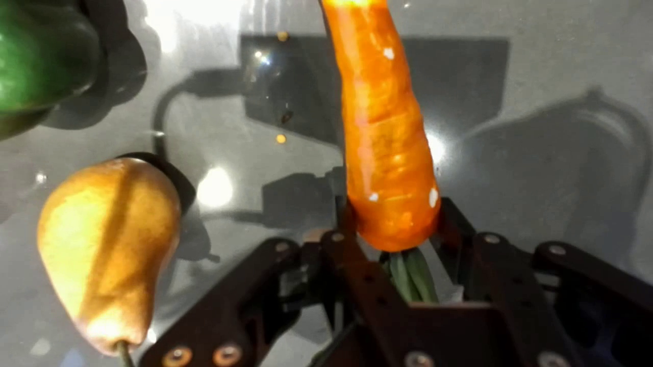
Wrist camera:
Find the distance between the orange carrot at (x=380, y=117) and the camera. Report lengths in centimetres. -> Around 14.1 centimetres.
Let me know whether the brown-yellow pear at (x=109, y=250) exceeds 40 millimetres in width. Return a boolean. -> true
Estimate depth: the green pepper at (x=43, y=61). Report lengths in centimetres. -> The camera is 13.0 centimetres from the green pepper at (x=43, y=61).
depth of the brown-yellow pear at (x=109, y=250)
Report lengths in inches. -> About 6.3 inches.
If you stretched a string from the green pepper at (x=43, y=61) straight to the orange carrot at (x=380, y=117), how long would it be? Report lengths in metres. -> Approximately 0.120 metres.
